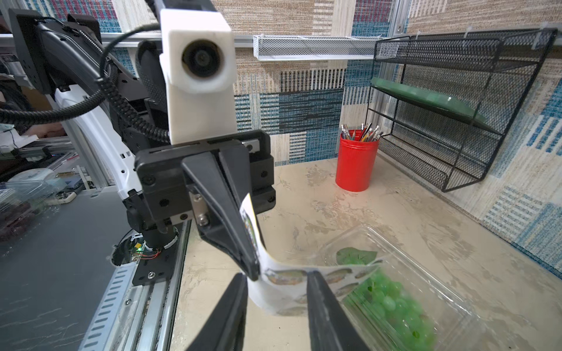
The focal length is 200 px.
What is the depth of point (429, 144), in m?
0.625
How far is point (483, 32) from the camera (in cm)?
44.4
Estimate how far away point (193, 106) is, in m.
0.142
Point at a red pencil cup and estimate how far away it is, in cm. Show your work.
Pixel: (358, 152)
Edge pixels: (338, 158), (373, 162)
Span in the image = sqrt((373 - 338)**2 + (162 - 158)**2) = 35 px
True span ~ 10.2 cm
Depth = focal length * true span / span in the image = 200 * 10.2 / 35 = 58.3 cm
